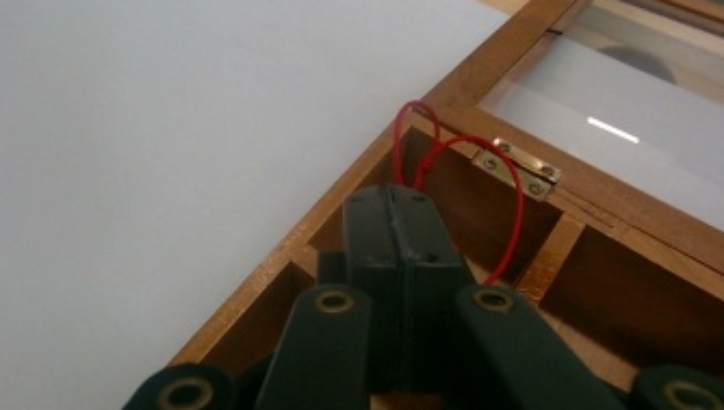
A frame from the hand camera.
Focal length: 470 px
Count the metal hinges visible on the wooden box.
One
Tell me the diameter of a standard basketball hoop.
A standard basketball hoop is 18 inches (about 46 cm) in diameter.
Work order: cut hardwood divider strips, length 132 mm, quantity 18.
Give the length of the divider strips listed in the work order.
The divider strips are listed as 132 mm long.
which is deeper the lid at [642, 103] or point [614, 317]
The lid at [642, 103]
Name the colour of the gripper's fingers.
Black
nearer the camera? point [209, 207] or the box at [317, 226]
The box at [317, 226]
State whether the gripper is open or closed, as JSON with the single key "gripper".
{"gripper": "closed"}
